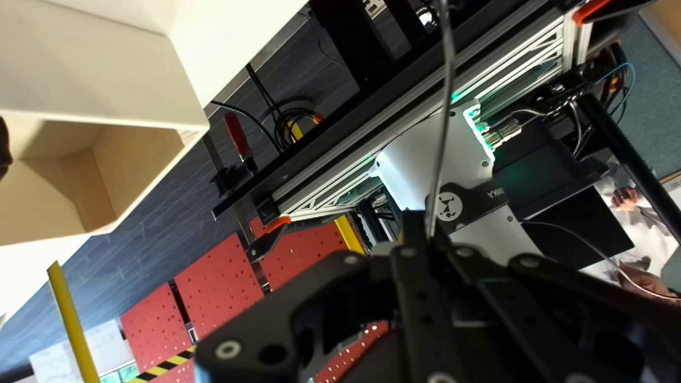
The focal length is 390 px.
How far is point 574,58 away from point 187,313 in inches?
186.25

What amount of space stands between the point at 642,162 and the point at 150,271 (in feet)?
13.958

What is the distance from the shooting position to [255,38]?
0.850 feet

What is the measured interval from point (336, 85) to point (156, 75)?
201.1 cm

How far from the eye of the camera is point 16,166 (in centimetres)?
25.1

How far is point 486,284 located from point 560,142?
1.967 feet

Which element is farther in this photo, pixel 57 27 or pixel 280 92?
pixel 280 92

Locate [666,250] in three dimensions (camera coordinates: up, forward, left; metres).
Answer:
(-0.225, 1.536, -1.268)

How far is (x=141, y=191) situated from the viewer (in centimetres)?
24.5

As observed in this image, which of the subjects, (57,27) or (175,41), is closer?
(57,27)

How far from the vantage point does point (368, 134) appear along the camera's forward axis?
1.671 feet

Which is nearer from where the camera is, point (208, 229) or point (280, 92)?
point (280, 92)

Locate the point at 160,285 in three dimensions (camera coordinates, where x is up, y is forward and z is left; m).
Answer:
(-1.101, 4.653, 2.176)

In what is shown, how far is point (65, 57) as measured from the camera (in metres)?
0.166

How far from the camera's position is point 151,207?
2.670 m

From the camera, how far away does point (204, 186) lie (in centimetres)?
275.1

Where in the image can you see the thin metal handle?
(446, 106)

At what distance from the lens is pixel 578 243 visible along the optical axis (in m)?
0.845
